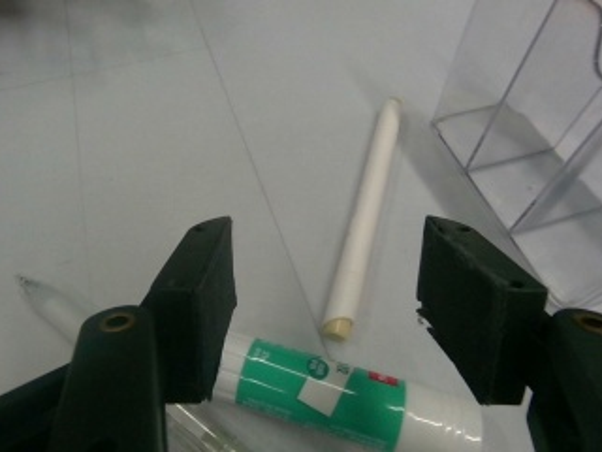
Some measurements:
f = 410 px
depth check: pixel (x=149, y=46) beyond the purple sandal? not in view
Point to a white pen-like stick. (x=365, y=219)
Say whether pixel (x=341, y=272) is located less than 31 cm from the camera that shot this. yes
